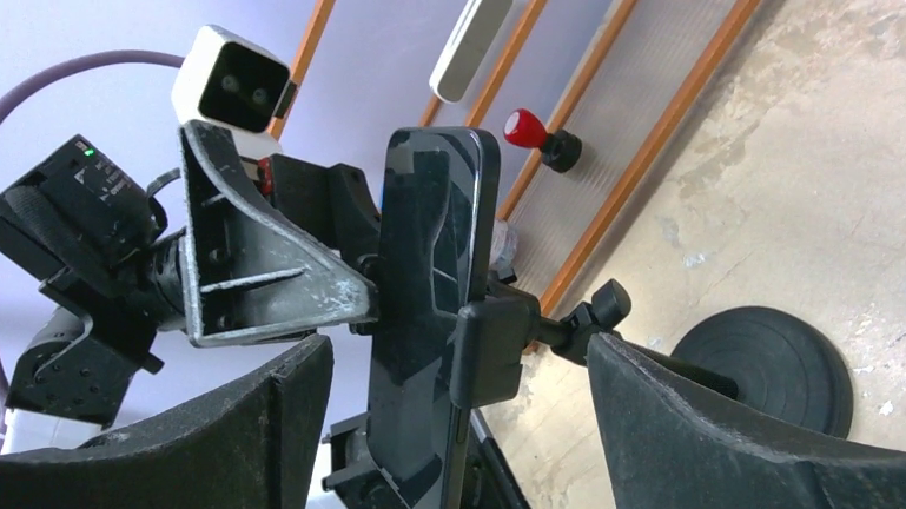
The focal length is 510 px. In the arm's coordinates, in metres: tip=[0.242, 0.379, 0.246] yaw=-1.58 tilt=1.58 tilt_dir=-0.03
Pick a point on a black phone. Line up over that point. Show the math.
Black phone: at (443, 159)
Where the gripper would land: (867, 488)
Error right in the picture ≈ 0.015 m (as if seen from straight overhead; perspective puts the point's pixel left of the landing spot)
Error up in the picture ≈ 0.059 m
Picture right, in the arm's axes = (cos(yaw), sin(yaw)) = (cos(-1.58), sin(-1.58)) = (-0.009, -1.000)
Picture up, in the arm's axes = (-sin(yaw), cos(yaw)) = (1.000, -0.009)
Move = error right · picture right + error up · picture up = 0.015 · (-0.009, -1.000) + 0.059 · (1.000, -0.009) = (0.059, -0.016) m
Goal = tip + move = (0.242, 0.379) + (0.059, -0.016) = (0.301, 0.363) m
Length of the move = √(0.059² + (-0.016)²) = 0.061 m
Lined up already (within 0.02 m)? 0.061 ≥ 0.02, so no
